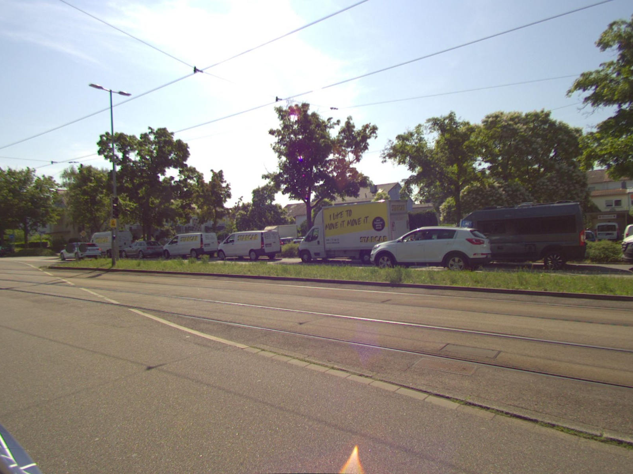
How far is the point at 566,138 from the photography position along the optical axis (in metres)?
37.2

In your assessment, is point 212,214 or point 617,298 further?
point 212,214

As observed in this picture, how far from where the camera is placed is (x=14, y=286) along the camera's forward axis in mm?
14257

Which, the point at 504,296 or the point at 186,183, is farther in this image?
the point at 186,183

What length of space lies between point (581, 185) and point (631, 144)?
23.6 m

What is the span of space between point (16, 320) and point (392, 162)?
18137 millimetres

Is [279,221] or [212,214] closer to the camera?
[212,214]

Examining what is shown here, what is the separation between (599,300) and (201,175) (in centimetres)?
3681

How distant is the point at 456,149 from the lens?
1982 cm

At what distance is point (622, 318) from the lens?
651 cm

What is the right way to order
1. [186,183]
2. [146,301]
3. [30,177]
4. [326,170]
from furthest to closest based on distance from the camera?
[30,177], [186,183], [326,170], [146,301]

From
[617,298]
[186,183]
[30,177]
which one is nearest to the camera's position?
[617,298]

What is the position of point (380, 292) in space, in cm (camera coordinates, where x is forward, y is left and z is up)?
(1027, -166, -139)

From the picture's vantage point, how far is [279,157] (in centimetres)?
2641

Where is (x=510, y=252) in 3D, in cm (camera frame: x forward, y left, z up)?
(1260, -614, -49)

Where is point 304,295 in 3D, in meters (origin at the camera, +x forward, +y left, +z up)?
(10.14, 0.31, -1.46)

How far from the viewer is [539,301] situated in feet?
27.1

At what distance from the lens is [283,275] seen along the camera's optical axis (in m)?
13.8

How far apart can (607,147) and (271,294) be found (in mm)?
16056

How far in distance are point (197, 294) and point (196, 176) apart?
97.5 feet

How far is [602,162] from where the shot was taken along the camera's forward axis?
2004cm

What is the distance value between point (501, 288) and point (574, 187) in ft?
111

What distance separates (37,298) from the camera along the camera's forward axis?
36.6 feet
